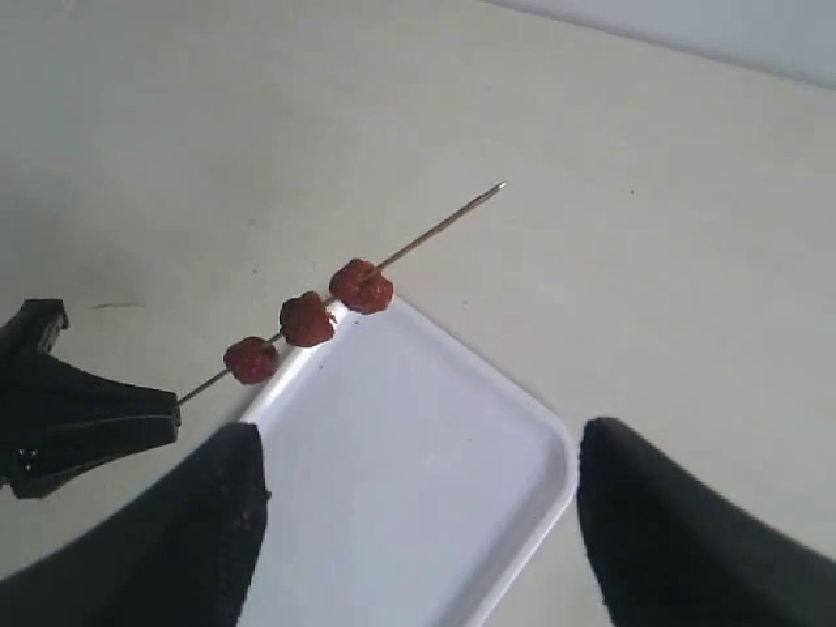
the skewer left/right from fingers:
Right by 2.0 in
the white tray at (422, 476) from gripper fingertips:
10.4 in
